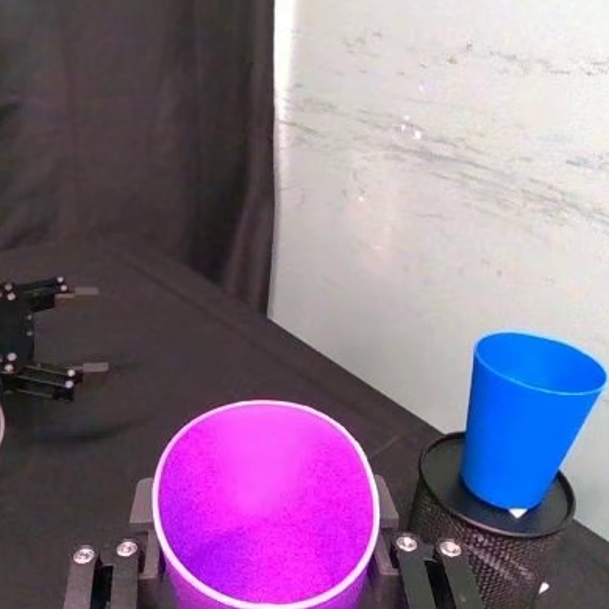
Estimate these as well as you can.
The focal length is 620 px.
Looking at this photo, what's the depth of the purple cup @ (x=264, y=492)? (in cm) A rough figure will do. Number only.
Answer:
17
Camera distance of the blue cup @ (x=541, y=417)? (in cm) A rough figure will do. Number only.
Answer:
29
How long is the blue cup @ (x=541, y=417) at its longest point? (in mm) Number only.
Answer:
94
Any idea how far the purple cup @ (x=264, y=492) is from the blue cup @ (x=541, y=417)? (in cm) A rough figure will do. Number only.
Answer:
19
